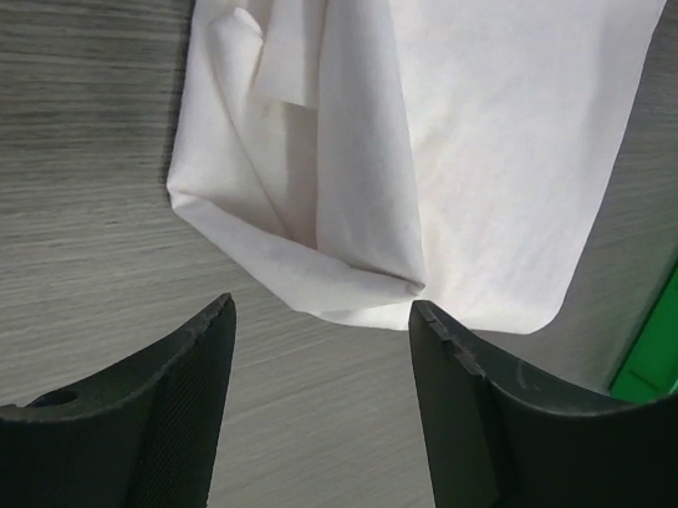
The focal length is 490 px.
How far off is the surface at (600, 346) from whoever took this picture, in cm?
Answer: 56.1cm
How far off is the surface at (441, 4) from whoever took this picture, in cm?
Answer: 20.2cm
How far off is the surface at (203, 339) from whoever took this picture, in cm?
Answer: 10.7cm
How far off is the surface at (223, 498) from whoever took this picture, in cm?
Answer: 30.3cm
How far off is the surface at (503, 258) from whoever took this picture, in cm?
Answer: 28.0cm
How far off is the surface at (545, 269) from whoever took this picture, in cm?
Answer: 30.2cm
